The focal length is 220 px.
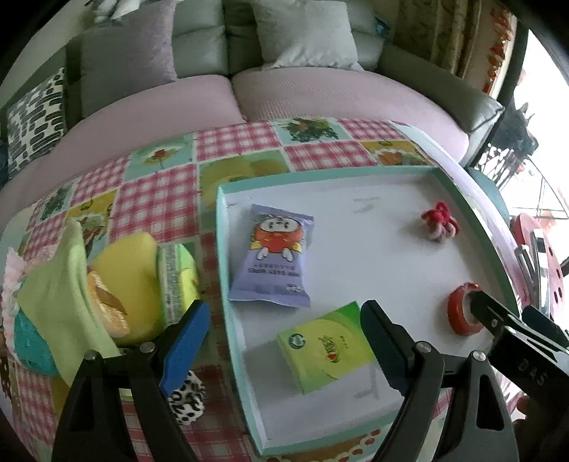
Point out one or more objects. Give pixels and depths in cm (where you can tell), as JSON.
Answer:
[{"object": "yellow sponge", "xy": [132, 274], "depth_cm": 15.2}, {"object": "flat green tissue pack", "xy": [327, 347], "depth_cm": 13.4}, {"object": "counter", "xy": [160, 185], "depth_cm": 24.7}, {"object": "leopard-print scrap", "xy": [187, 402], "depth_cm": 10.1}, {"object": "pale green cloth", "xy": [60, 284]}]

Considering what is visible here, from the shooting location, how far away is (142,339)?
133 millimetres

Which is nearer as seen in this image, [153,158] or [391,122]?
[153,158]

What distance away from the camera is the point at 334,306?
173 millimetres

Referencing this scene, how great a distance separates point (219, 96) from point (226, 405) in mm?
612

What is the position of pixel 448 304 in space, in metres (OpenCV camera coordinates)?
(0.165, 0.060, 0.167)

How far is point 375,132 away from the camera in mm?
335

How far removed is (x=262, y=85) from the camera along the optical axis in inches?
19.28

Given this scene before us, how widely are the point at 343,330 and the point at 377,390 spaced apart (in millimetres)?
67

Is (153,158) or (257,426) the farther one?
(153,158)

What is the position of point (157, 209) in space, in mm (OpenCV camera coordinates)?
(-150, -43, 225)

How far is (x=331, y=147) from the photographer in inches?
11.71

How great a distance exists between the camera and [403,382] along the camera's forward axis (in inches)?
2.37

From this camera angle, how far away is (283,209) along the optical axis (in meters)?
0.222

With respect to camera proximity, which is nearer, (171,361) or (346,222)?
(171,361)

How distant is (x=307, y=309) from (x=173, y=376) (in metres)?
0.124

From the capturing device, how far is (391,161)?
288 millimetres

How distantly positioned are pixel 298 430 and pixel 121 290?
17.9 cm
